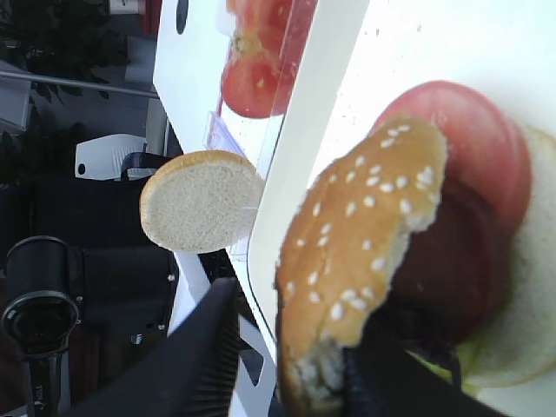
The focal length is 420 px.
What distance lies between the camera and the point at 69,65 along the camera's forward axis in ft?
8.917

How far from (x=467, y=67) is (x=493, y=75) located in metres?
0.012

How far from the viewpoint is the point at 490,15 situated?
0.495ft

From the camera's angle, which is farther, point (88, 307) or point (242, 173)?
point (88, 307)

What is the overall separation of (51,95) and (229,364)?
10.875 feet

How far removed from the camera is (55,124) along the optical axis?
9.818 feet

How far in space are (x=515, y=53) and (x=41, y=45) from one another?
3.058m

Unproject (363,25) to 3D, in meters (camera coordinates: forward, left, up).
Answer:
(0.214, -0.042, 0.085)

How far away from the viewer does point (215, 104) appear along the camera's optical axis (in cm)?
42.3

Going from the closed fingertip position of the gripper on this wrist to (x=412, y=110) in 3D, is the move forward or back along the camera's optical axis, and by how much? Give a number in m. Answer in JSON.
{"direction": "forward", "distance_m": 0.029}

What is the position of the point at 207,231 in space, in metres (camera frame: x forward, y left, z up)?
(0.302, 0.052, -0.026)

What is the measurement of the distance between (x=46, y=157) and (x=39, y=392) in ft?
9.724

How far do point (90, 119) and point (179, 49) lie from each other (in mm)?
2809

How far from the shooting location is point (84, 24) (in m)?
2.681

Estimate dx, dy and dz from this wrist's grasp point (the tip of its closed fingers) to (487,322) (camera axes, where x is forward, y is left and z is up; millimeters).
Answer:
(5, -60, -4)

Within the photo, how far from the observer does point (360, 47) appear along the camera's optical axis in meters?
0.216

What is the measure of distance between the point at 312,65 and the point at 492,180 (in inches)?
4.94

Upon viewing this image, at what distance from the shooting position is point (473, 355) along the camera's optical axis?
0.134m

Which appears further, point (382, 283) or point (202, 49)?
point (202, 49)

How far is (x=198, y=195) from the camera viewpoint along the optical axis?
27.9cm

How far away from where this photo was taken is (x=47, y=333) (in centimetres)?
39.3

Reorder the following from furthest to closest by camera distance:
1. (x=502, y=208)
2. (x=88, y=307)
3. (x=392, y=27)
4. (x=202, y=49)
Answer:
(x=202, y=49) > (x=88, y=307) > (x=392, y=27) > (x=502, y=208)

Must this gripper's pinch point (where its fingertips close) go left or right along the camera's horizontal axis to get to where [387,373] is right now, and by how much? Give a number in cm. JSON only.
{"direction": "right", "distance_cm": 1.8}

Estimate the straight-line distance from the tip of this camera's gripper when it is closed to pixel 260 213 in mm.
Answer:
147

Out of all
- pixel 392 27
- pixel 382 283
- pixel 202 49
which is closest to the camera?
pixel 382 283

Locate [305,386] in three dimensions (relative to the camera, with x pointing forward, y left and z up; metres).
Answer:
(0.073, -0.004, -0.032)

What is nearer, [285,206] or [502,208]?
[502,208]
